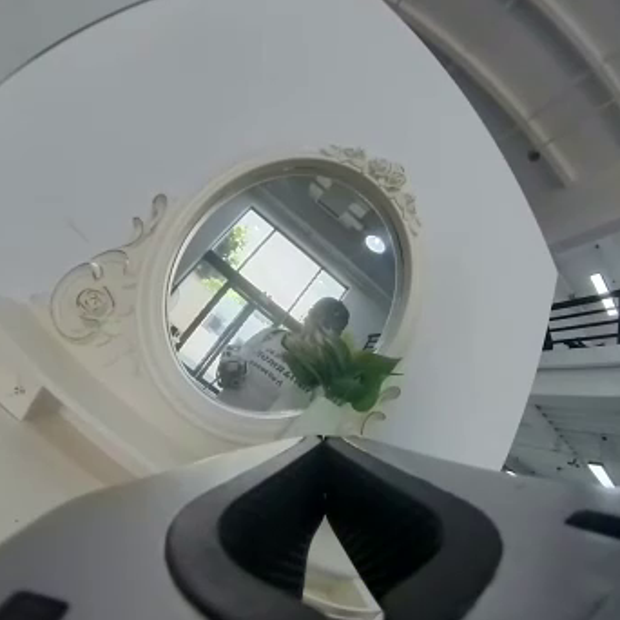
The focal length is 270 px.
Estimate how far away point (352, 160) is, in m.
0.598
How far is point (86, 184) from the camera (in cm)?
40.8
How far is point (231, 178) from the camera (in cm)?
50.5
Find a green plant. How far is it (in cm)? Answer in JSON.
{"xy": [327, 363], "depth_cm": 41.6}
